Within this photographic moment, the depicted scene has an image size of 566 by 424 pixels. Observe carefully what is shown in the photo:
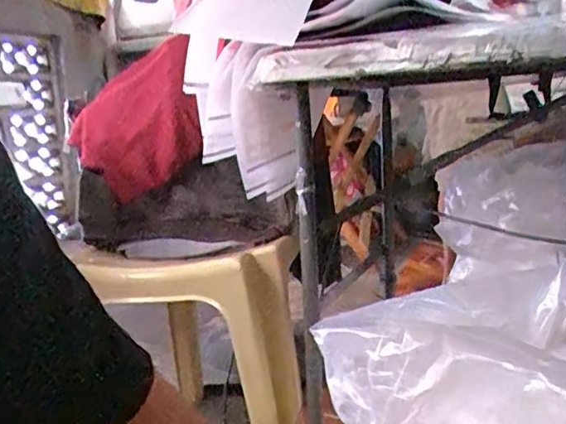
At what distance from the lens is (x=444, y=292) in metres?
0.789

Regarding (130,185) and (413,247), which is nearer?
(130,185)

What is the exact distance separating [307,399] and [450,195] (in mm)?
547

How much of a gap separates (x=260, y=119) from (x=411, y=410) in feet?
1.666

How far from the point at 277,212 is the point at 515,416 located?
24.19 inches

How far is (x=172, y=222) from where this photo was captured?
1.210 m

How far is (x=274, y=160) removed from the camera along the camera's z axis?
950mm

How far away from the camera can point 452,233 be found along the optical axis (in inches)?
47.72

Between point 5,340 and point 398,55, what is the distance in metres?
0.582

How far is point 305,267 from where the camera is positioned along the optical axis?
0.938 m

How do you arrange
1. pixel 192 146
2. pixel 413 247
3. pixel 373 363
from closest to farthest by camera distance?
pixel 373 363, pixel 192 146, pixel 413 247

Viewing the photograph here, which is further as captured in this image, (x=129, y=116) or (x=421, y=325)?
(x=129, y=116)

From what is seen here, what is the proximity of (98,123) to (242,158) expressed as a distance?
1.534 ft

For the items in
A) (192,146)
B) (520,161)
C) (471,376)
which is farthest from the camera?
(192,146)

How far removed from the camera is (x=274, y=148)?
939 millimetres

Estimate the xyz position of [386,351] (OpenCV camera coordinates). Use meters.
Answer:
(0.123, 0.166, 0.680)

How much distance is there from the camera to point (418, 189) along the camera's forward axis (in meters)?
2.554

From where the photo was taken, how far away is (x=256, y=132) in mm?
920

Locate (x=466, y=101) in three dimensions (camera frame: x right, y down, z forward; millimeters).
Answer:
(525, -316, 1622)

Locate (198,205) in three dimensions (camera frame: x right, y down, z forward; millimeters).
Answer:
(-177, -13, 1217)

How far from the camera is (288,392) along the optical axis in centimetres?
100.0

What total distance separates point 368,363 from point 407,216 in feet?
6.858

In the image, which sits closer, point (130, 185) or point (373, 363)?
point (373, 363)
